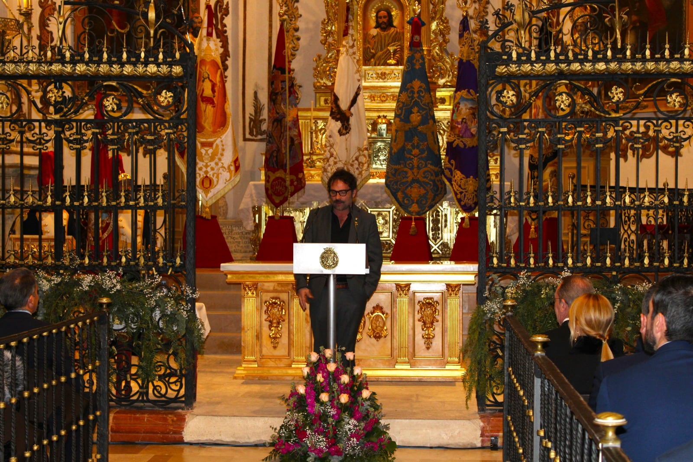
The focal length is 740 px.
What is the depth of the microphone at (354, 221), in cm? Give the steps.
Opposite edges: (353, 204), (353, 243)
Physical size parallel to the image plane ≈ 27.3 cm
Size in the image = 243 − 204 = 39 px
Distance = focal length × physical size / size in the image = 740 × 27.3 / 39 = 518.0 cm
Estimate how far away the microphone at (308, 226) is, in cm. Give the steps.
Opposite edges: (313, 208), (305, 242)
Physical size parallel to the image plane ≈ 25.3 cm
Size in the image = √((313 − 305)² + (242 − 208)²) = 35 px
Distance = focal length × physical size / size in the image = 740 × 25.3 / 35 = 534.9 cm
